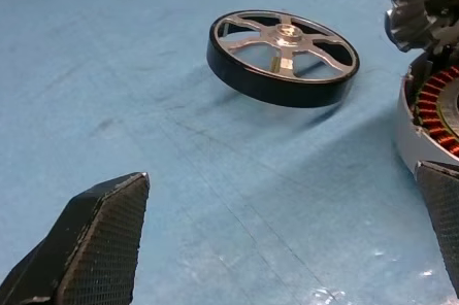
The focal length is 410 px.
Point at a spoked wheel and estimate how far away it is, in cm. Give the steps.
Position in the image: (300, 49)
Edges: (210, 38), (350, 78)
Span in the image = sqrt((350 - 210)^2 + (78 - 38)^2) = 146 px
True span ≈ 7.3 cm
Distance = focal length * true span / span in the image = 410 * 7.3 / 146 = 20.5 cm
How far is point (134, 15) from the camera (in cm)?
29.4
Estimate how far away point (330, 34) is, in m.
0.235
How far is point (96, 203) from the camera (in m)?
0.078
